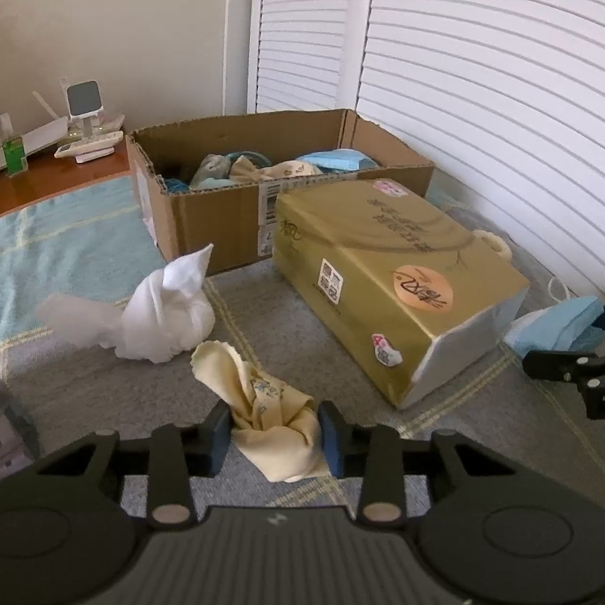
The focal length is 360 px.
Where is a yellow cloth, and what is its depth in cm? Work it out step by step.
Pixel: (269, 409)
Endpoints: (228, 343), (307, 477)
Apparent size = sqrt((307 - 228)^2 + (477 - 343)^2) = 156 px
True size: about 6.2 cm
Distance = focal length * true size / apparent size = 360 * 6.2 / 156 = 14.3 cm
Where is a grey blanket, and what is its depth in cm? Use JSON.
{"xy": [88, 385], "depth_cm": 17.3}
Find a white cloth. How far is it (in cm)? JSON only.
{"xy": [165, 313], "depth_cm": 17.3}
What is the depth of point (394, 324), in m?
0.149
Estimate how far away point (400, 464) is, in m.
0.077
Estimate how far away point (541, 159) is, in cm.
25.6
